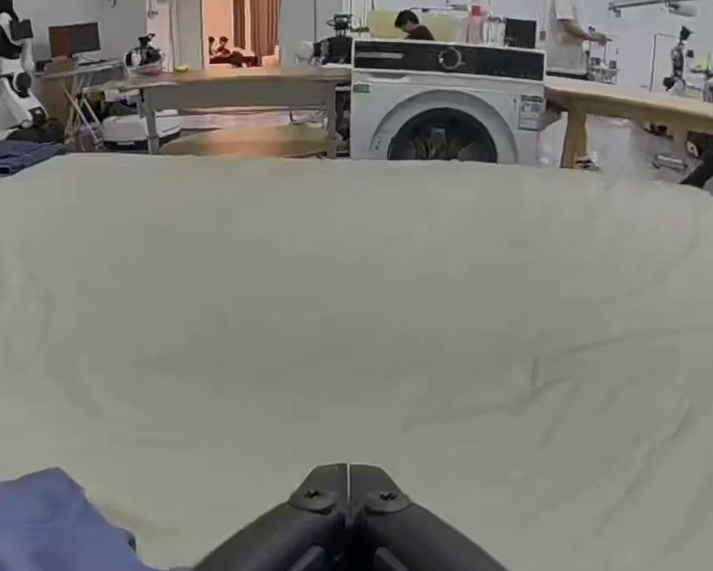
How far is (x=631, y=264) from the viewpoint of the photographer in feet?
1.908

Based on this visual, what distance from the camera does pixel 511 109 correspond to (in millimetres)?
1316

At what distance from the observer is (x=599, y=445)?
1.021 feet

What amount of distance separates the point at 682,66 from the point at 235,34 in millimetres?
6083

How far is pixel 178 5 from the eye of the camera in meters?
5.535

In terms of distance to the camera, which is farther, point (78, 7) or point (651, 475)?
point (78, 7)

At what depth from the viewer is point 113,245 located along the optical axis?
0.599 metres

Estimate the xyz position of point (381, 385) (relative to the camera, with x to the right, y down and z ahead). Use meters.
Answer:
(0.020, 0.080, 0.377)

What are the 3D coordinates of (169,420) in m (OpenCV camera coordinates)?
(-0.137, 0.101, 0.328)

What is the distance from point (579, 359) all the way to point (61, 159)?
1265 millimetres

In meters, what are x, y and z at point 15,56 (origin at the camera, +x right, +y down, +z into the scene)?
(-2.713, -1.785, 2.866)

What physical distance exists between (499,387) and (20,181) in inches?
42.20

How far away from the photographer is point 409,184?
877mm

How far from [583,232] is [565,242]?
6.1cm

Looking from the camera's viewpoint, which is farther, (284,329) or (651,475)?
(284,329)

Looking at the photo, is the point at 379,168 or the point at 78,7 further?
the point at 78,7

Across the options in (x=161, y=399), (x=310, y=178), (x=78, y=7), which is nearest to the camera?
(x=161, y=399)

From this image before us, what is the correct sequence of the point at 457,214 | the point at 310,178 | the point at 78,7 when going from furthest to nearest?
the point at 78,7, the point at 310,178, the point at 457,214

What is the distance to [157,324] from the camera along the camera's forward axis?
43.9 centimetres

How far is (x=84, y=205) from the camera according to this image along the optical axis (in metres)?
0.748

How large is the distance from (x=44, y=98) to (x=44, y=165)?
3776 millimetres

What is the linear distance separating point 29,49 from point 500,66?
3793 mm

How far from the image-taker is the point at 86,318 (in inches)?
17.35
